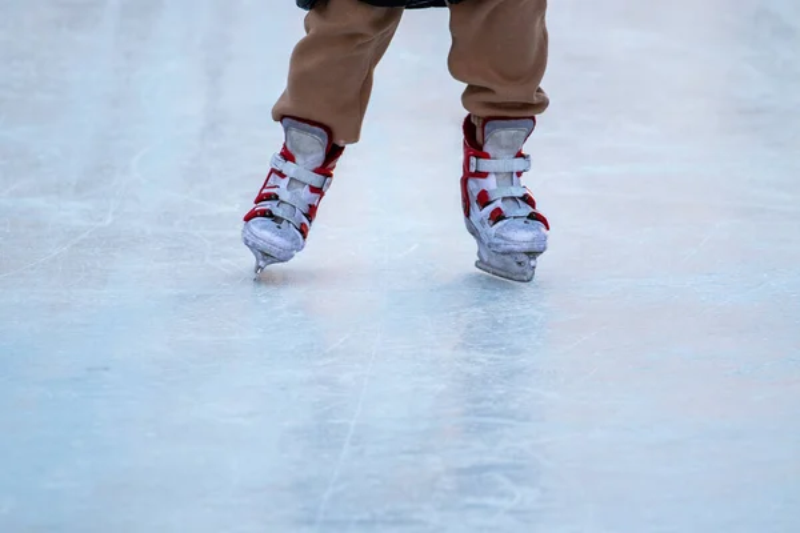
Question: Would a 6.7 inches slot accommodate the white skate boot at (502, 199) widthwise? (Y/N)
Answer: Y.

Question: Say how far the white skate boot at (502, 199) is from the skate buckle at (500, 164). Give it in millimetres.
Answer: Approx. 48 millimetres.

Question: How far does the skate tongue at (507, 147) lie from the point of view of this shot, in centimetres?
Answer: Approx. 313.8 centimetres.

